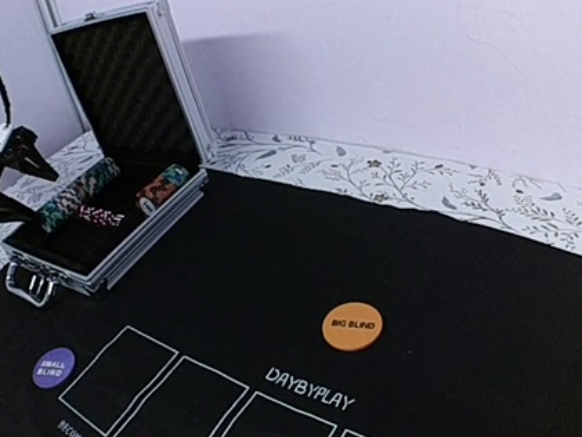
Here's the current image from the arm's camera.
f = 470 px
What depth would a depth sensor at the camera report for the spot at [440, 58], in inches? Close to 18.9 inches.
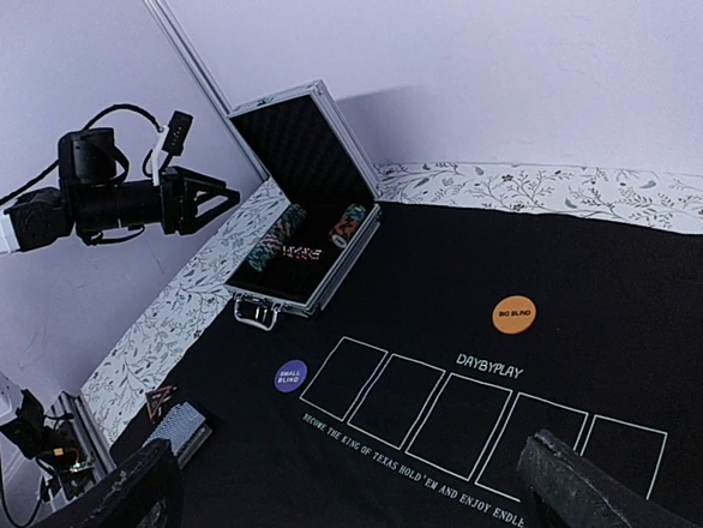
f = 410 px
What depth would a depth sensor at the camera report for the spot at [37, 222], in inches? Close to 14.8 inches.
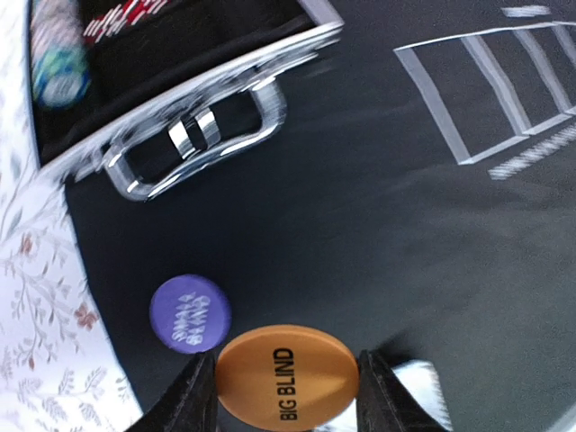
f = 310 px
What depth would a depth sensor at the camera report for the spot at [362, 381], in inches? Close to 2.9 inches.
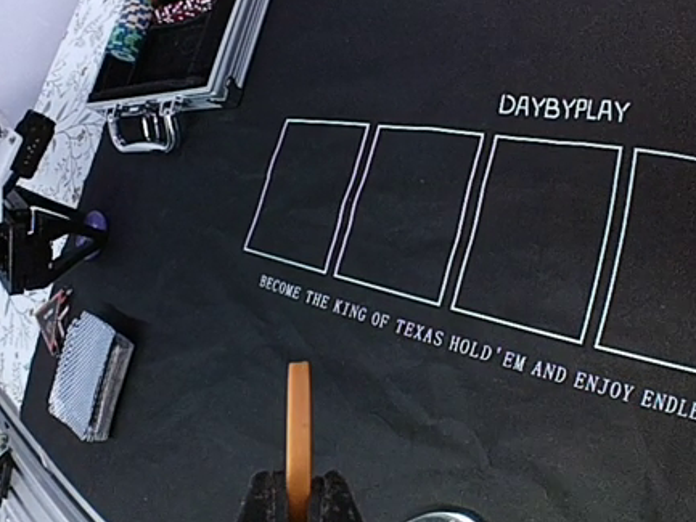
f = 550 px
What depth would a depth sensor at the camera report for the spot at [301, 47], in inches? Close to 14.9 inches.
